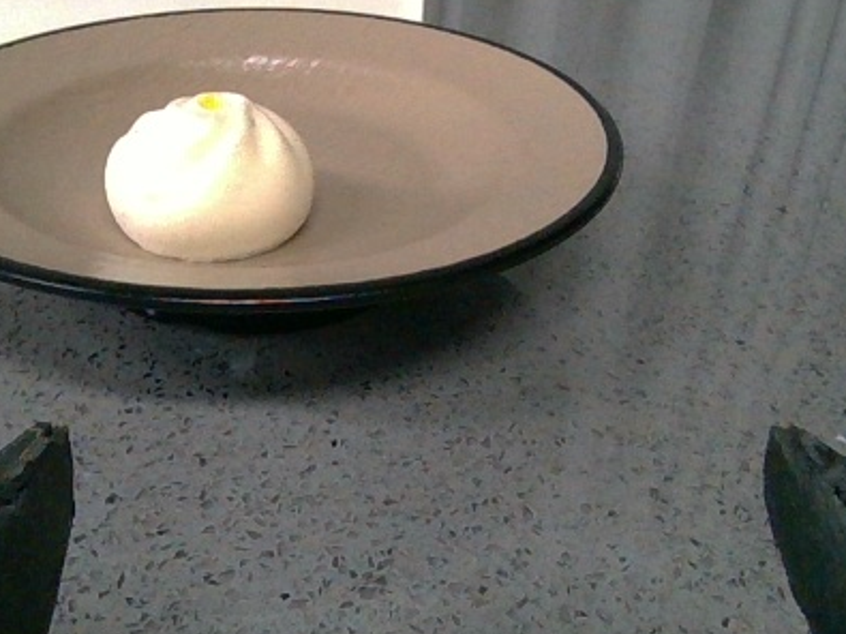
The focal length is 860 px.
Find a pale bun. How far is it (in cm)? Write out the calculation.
Pixel: (206, 174)
Edges: (103, 177), (313, 177)
Span in the image = 313 - 103 = 210 px
Real span ~ 5.7 cm
Distance = focal length * real span / span in the image = 860 * 5.7 / 210 = 23.3 cm
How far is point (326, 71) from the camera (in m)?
0.33
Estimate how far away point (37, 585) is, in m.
0.09
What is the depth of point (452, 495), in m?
0.19
